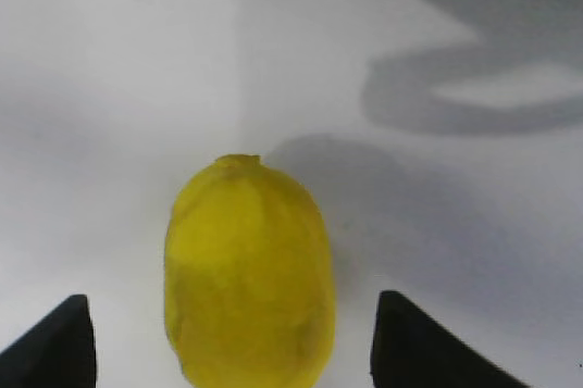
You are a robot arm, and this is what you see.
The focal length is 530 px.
- fingertip approach offset of the lemon: 0.01 m
